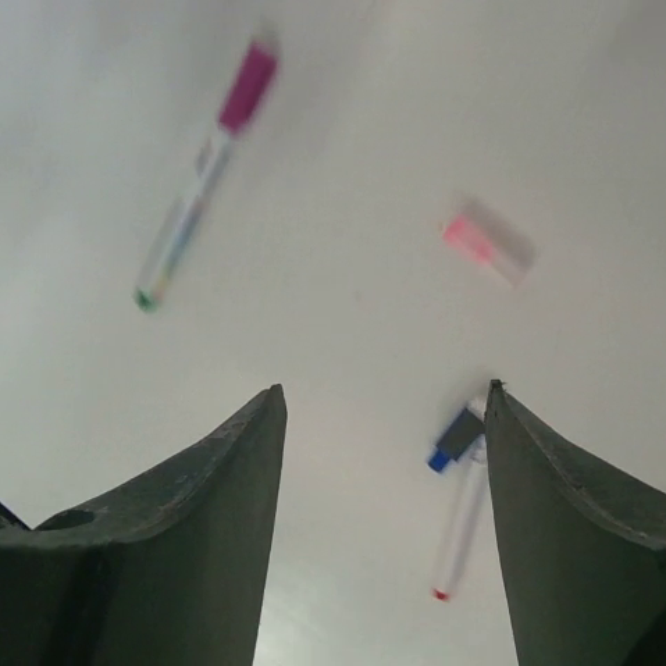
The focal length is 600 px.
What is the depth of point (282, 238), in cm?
29.0
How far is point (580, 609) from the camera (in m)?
0.076
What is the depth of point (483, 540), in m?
0.279
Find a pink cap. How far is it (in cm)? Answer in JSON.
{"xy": [257, 70], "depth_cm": 27.7}
